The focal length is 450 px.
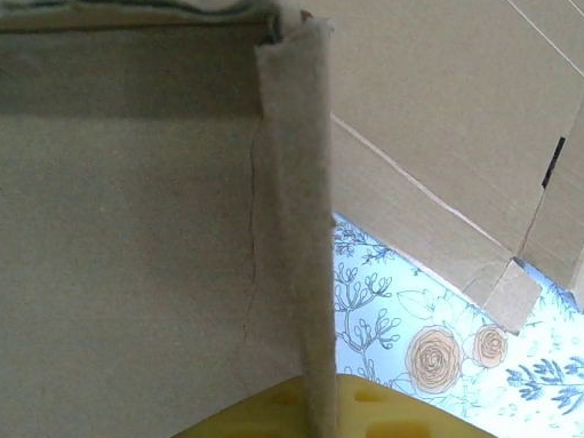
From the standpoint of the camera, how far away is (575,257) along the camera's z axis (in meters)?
0.26

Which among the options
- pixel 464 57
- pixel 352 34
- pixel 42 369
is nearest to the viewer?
pixel 42 369

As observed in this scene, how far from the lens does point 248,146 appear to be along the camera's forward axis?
178 mm

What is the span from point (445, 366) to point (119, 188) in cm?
19.3

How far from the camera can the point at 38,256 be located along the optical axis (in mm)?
170

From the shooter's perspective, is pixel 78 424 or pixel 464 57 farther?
pixel 464 57

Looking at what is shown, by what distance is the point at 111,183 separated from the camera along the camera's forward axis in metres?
0.17

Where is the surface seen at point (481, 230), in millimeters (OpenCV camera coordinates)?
(109, 6, 249)

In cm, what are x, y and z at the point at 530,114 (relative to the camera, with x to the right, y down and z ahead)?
(14.8, -6.5, 26.8)

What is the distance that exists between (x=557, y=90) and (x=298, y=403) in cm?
28.6

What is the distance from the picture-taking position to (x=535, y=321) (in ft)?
0.89

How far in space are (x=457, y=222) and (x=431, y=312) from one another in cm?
5.3

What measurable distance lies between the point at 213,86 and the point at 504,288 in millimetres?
198

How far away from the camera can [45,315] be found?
171 millimetres

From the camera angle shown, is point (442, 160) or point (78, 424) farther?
point (442, 160)

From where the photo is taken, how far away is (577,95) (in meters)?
0.28

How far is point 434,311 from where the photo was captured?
24.7 cm

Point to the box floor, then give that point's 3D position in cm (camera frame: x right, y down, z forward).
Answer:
[98, 244], at (-7.3, 1.0, 17.3)
